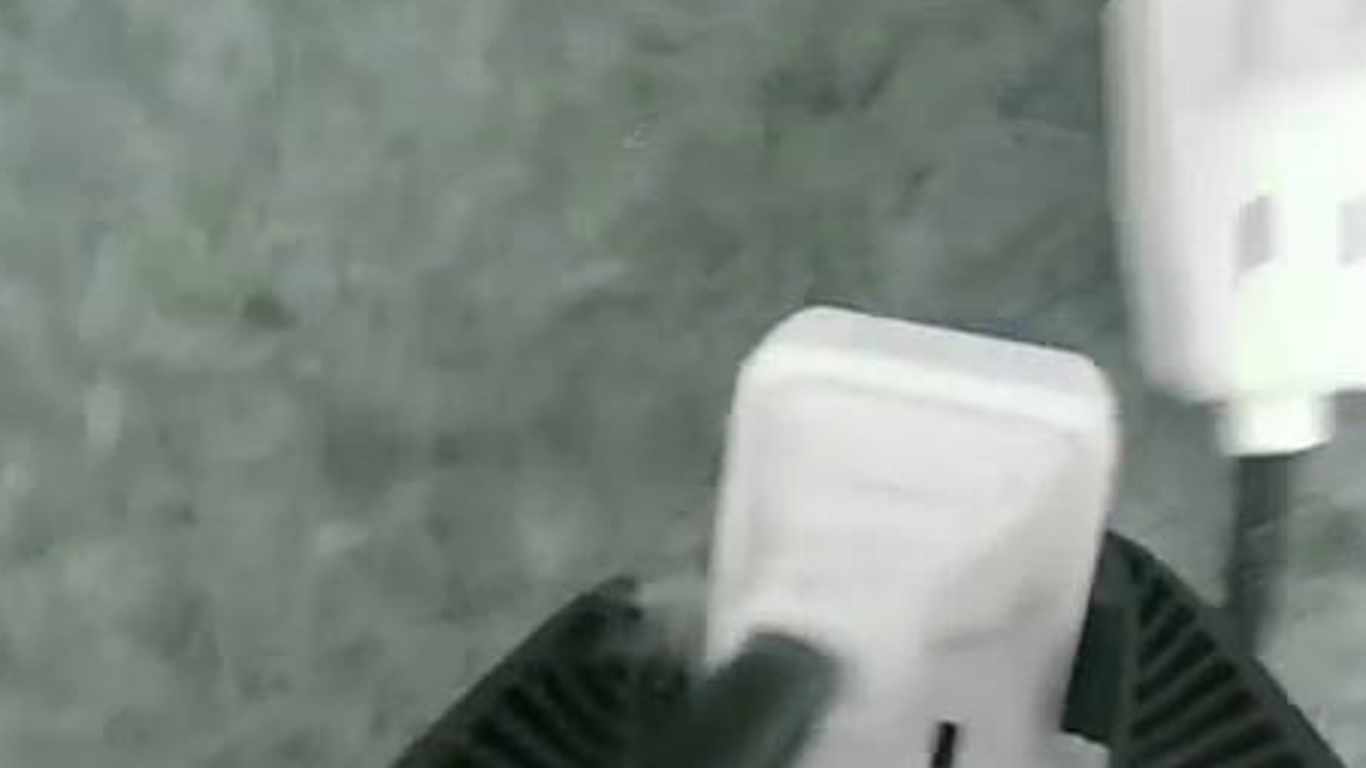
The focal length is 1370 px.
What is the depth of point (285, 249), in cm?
15.0
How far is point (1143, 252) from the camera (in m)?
0.156
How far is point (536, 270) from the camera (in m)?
0.154
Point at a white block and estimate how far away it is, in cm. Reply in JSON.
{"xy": [920, 461], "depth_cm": 11.0}
